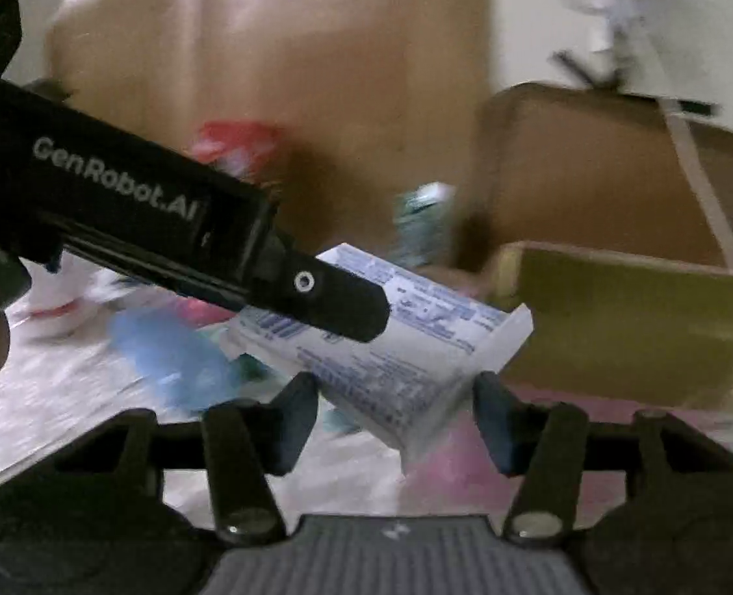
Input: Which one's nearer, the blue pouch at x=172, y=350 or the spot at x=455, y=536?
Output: the spot at x=455, y=536
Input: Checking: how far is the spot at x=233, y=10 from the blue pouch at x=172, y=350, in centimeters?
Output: 51.7 centimeters
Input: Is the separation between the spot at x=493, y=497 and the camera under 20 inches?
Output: yes
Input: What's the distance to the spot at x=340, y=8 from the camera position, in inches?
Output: 21.2 inches
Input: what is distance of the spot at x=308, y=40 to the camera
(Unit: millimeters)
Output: 565 millimeters
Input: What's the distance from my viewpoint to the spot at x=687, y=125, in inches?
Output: 17.5 inches
